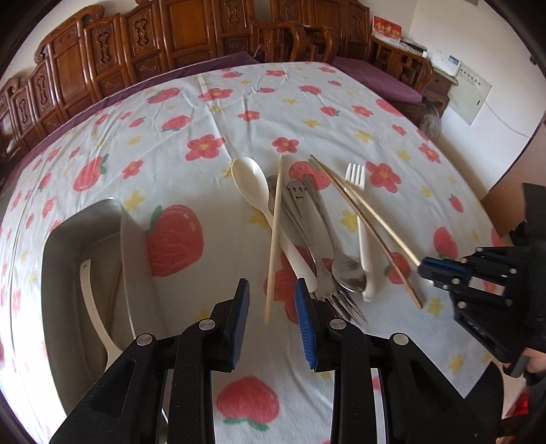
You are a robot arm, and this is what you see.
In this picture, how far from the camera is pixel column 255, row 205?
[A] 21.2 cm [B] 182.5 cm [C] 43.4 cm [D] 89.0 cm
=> [A] 21.2 cm
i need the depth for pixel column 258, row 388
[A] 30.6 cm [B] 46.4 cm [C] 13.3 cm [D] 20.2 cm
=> [C] 13.3 cm
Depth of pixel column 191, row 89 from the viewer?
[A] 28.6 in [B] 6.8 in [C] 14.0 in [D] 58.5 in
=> [C] 14.0 in
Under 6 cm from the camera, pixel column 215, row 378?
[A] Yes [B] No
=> [B] No
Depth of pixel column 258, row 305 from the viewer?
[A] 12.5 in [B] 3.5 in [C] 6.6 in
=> [C] 6.6 in
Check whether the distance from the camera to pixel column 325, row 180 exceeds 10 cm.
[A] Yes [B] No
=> [A] Yes
